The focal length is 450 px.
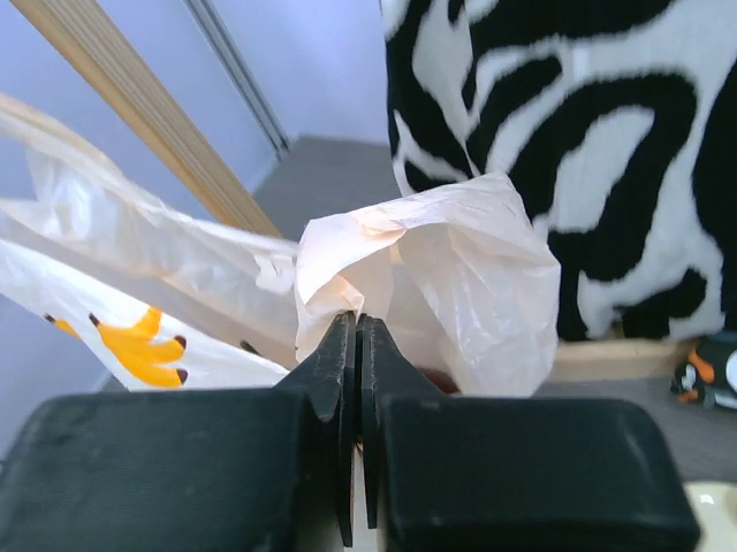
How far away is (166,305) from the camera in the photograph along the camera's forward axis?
0.256 metres

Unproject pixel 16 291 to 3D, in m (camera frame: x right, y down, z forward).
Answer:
(-0.201, 0.009, 0.254)

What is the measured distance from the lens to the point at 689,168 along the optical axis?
247mm

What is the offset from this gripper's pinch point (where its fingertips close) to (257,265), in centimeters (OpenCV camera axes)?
(-6.1, -2.4, 10.6)

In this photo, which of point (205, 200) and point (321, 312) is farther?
point (205, 200)

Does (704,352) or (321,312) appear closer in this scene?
(321,312)

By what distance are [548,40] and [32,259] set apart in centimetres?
33.9

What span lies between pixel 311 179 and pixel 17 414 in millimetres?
586

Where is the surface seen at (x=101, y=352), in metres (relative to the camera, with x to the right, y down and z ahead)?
(-0.150, 0.043, 0.249)

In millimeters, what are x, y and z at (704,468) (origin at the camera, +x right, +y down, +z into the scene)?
(296, 172, 396)

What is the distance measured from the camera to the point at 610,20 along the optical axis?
0.250 meters

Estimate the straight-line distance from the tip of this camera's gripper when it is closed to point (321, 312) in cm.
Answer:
1.8

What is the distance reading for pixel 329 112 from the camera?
0.815 m

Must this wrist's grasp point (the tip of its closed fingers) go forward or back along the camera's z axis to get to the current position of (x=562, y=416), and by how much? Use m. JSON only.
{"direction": "back", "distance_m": 0.116}

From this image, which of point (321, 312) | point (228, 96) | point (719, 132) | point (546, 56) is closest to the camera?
point (321, 312)

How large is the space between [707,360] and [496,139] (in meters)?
0.251

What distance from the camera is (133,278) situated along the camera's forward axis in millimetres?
259

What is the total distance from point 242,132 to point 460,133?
1.789ft

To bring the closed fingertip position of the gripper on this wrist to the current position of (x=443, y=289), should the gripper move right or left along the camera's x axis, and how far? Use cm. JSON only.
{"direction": "right", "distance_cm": 3.2}

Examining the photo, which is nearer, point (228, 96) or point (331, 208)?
point (331, 208)

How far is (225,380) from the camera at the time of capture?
9.03 inches

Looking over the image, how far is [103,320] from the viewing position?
0.779ft

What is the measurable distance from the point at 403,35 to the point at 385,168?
383 millimetres

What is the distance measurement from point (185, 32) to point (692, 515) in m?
0.877

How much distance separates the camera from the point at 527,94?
0.334 m

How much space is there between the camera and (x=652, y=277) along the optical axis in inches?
11.98

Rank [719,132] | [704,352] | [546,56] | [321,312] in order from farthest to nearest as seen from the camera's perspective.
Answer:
1. [704,352]
2. [546,56]
3. [719,132]
4. [321,312]
